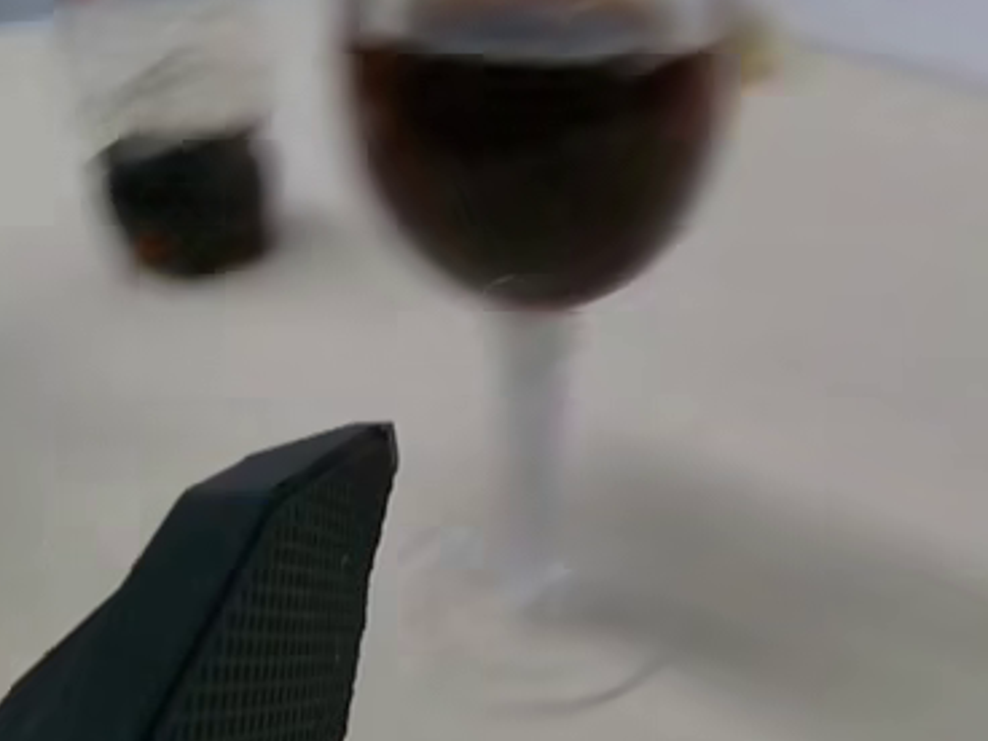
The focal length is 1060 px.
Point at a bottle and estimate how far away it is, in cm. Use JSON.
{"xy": [157, 25], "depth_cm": 32.7}
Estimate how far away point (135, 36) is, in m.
0.325
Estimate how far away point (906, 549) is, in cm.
26.1
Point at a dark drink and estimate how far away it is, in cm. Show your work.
Pixel: (186, 200)
Endpoints: (111, 208), (266, 200)
Span in pixels = sqrt((266 - 111)^2 + (208 - 200)^2) = 155 px
Real span: about 4.9 cm
Distance = focal length * real span / span in pixels = 1060 * 4.9 / 155 = 33.5 cm
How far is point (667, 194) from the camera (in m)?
0.188
